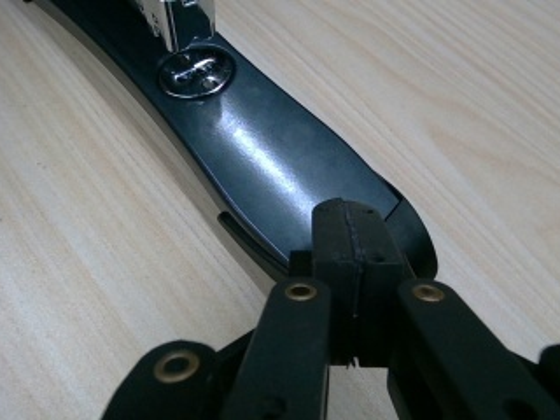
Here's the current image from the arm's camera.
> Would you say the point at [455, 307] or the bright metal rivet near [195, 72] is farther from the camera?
the bright metal rivet near [195, 72]
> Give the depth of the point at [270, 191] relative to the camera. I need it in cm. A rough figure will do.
about 12 centimetres
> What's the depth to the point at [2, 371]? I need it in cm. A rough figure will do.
about 11 centimetres
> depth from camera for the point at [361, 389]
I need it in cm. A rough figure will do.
about 11 centimetres
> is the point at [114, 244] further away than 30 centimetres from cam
no
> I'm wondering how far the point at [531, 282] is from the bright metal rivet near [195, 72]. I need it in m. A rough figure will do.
about 0.14 metres
